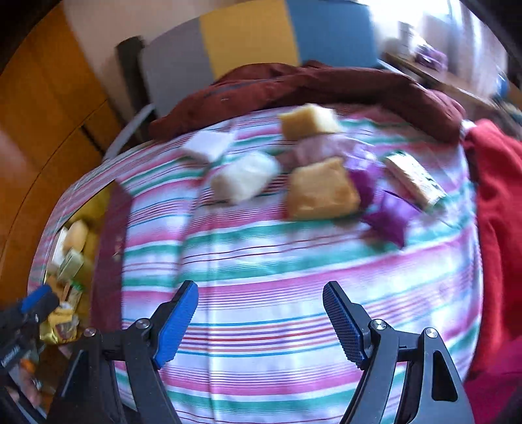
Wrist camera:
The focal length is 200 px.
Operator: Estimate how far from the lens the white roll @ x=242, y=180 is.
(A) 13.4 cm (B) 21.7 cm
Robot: B
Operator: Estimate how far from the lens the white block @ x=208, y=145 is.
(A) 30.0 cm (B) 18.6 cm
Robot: A
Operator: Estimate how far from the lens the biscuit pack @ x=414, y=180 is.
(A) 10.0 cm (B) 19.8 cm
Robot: B
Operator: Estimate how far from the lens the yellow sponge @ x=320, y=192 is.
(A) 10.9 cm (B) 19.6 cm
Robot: B
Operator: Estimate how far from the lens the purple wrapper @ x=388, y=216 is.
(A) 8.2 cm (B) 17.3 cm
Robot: B
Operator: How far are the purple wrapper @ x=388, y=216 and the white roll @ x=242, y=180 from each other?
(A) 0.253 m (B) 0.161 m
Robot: B
